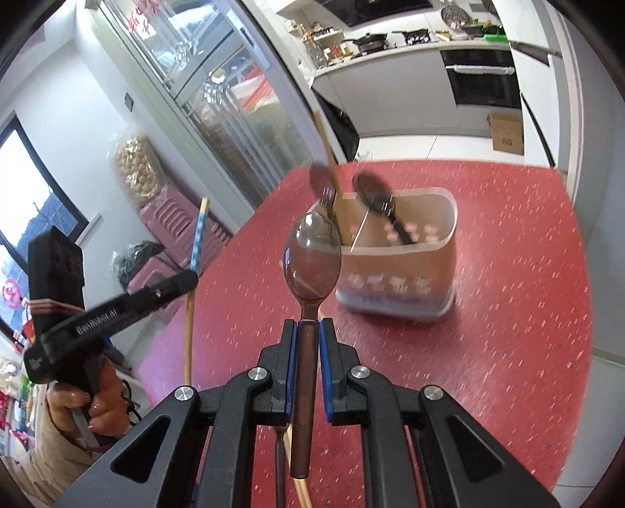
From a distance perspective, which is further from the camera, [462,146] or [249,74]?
[462,146]

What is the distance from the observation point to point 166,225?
4.378 ft

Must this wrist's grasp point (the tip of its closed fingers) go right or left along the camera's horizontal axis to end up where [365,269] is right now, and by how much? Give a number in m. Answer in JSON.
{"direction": "right", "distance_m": 0.056}

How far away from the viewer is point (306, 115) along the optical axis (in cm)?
56.3

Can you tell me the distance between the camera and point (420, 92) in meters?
1.324

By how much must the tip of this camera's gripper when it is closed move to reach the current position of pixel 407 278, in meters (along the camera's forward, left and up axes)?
(0.079, -0.093, 0.026)

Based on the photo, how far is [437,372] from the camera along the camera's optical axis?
0.212m

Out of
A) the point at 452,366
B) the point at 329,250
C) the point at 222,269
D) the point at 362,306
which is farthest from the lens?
the point at 222,269

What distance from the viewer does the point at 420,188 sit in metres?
0.410

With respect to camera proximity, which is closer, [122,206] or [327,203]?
[327,203]

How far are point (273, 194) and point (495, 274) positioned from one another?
0.607m

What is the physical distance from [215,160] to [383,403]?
125.1 cm

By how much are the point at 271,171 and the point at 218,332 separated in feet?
2.286

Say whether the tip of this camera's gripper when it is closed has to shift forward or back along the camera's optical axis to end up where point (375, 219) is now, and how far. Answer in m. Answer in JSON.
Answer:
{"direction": "forward", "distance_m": 0.109}

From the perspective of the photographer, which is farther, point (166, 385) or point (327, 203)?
point (166, 385)

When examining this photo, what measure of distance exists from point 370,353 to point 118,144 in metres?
1.710

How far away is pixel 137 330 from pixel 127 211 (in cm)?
102.2

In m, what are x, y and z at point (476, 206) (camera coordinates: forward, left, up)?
(0.318, -0.285, 0.102)

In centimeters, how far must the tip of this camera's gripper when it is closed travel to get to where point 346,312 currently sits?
20.1

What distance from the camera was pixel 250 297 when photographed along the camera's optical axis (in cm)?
43.5

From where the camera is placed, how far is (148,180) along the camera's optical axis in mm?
1184

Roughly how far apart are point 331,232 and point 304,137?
2.029ft

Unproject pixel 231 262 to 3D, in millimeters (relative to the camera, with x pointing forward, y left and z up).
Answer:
(552, 177, 12)

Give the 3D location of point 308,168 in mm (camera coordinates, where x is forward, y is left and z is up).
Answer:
(708, -5, 308)

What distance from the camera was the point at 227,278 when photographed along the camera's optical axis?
1.683 feet

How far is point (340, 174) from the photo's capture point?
1.934ft

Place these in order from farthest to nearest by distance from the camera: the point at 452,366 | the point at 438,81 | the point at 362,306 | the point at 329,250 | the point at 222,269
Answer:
the point at 438,81 → the point at 222,269 → the point at 362,306 → the point at 452,366 → the point at 329,250
